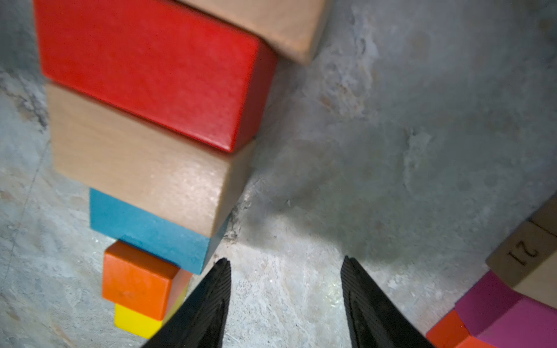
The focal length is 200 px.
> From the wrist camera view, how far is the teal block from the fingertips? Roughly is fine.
Approx. 7 cm
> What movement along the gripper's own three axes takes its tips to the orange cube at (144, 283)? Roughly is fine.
6 cm to the left; 1 cm up; 1 cm back
